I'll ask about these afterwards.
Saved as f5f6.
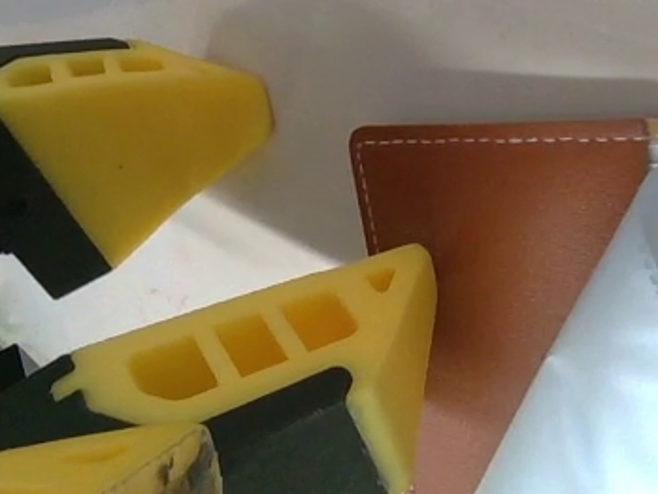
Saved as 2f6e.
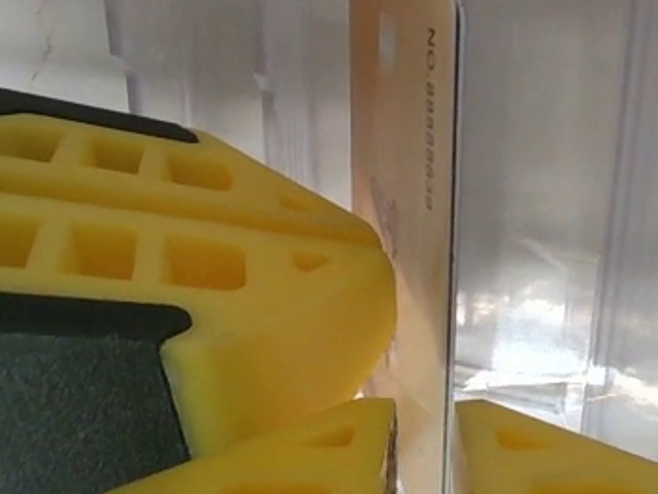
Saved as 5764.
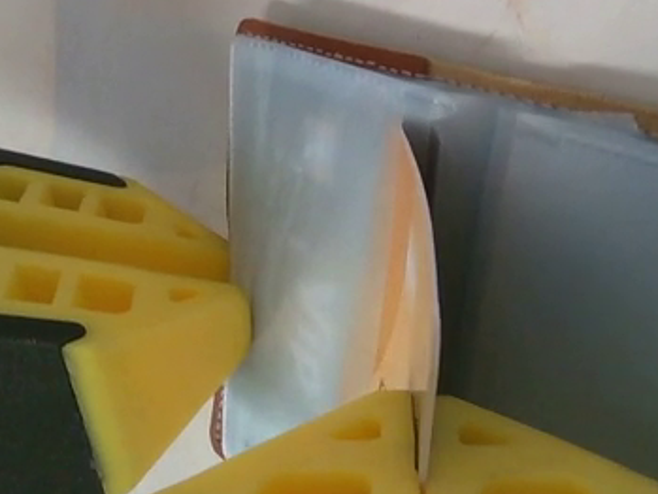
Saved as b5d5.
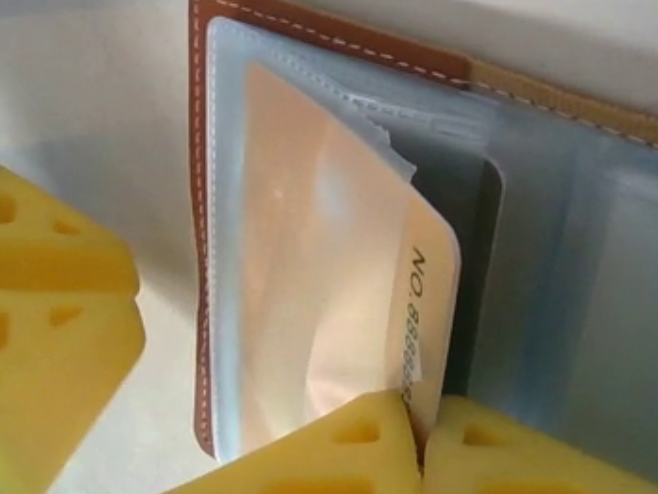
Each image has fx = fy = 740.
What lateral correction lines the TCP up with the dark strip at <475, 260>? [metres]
Best guess: 0.007 m right.
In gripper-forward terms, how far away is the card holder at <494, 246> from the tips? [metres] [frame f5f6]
About 0.046 m, forward only.
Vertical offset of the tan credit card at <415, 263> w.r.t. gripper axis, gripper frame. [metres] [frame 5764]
0.014 m up in the wrist view.
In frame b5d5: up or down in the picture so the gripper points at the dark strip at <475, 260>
I'd say up.
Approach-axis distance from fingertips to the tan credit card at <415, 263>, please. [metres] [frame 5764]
Looks like 0.018 m.
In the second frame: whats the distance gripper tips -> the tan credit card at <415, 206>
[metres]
My estimate: 0.032 m.
